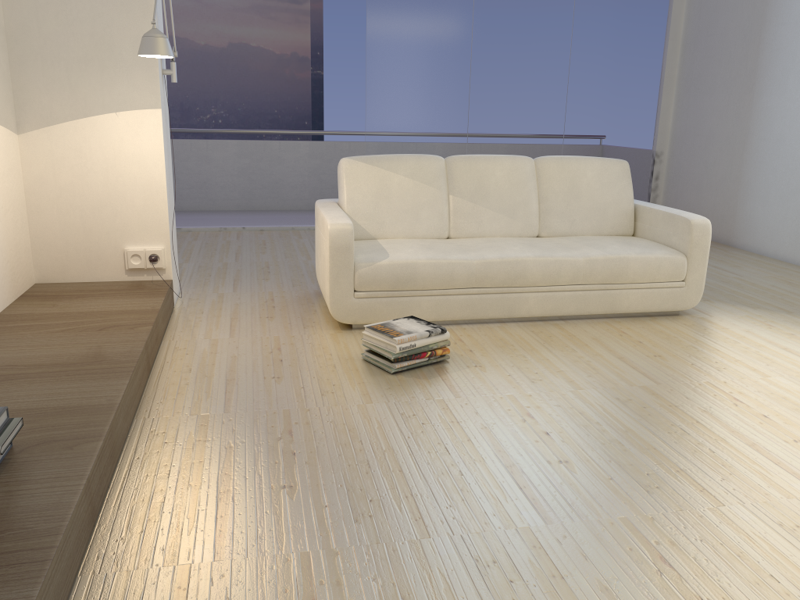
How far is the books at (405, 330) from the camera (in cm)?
314.4
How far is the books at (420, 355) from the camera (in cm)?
318.0
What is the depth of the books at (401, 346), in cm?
315.6
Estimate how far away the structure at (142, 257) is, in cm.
381.4
